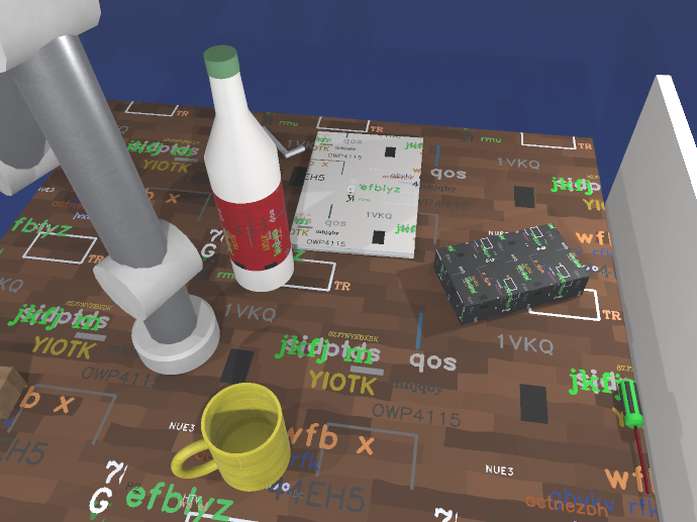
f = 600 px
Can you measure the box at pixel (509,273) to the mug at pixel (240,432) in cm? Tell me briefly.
About 35.2 centimetres apart.
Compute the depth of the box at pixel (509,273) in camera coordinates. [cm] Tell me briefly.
70.6 centimetres.
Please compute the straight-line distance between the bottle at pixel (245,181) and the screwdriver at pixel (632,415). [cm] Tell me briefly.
Estimated: 46.0 centimetres.
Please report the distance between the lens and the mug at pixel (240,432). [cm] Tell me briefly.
Maybe 62.2 centimetres.
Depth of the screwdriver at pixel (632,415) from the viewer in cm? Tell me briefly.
I'd say 60.4 centimetres.
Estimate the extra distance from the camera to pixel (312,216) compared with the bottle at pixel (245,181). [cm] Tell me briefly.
It's 20.6 centimetres farther away.
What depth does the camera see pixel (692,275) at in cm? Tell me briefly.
Its depth is about 66.9 centimetres.
